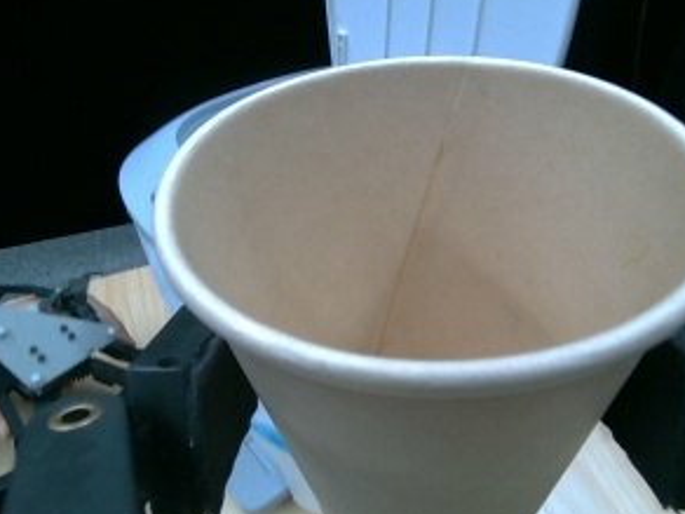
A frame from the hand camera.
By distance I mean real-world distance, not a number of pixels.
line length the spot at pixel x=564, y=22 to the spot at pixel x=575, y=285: 16.6 centimetres
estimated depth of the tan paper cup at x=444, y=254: 12.2 centimetres
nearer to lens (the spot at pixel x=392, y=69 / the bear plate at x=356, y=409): no bear plate in view
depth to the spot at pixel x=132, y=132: 152.2 centimetres
